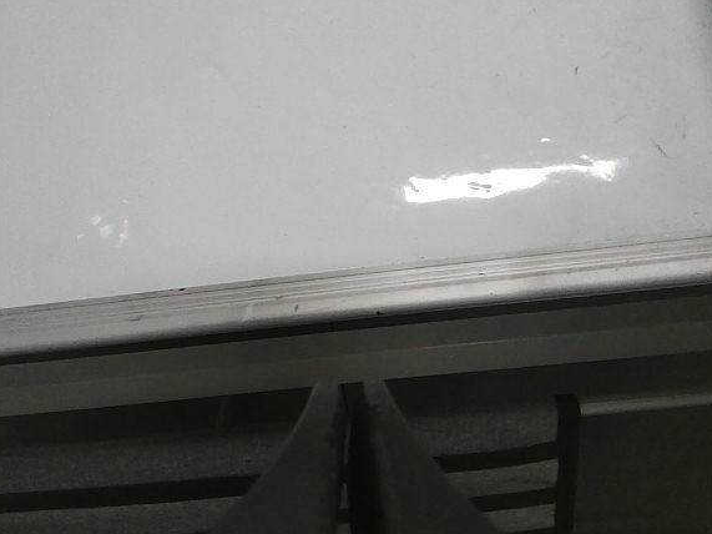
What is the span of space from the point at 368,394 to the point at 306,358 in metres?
0.164

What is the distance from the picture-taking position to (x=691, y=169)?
245 millimetres

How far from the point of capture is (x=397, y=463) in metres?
0.084

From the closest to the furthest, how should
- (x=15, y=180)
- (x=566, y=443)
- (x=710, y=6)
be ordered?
(x=710, y=6) < (x=15, y=180) < (x=566, y=443)

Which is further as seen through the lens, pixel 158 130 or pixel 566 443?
pixel 566 443

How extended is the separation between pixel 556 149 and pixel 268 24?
12.9 cm

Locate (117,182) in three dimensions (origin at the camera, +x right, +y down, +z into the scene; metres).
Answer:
(-0.101, -0.036, 0.261)

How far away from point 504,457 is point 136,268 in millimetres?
225

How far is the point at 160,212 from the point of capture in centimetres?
26.0

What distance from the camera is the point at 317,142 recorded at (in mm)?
255

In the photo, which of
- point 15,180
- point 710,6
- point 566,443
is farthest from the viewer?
point 566,443

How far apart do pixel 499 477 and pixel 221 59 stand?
0.888ft

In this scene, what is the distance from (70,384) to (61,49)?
145 millimetres

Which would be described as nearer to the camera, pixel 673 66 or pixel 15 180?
pixel 673 66

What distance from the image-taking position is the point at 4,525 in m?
0.379

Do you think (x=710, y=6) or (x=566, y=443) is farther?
(x=566, y=443)

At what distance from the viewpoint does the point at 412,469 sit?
8.3 cm

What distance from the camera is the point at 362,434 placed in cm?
9.5

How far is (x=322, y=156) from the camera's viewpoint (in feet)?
0.835

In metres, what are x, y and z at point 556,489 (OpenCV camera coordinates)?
(0.117, 0.129, 0.366)

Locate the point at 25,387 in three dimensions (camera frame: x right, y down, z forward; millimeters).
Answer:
(-145, 53, 272)

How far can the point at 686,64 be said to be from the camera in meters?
0.243

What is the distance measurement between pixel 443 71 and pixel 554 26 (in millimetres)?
47
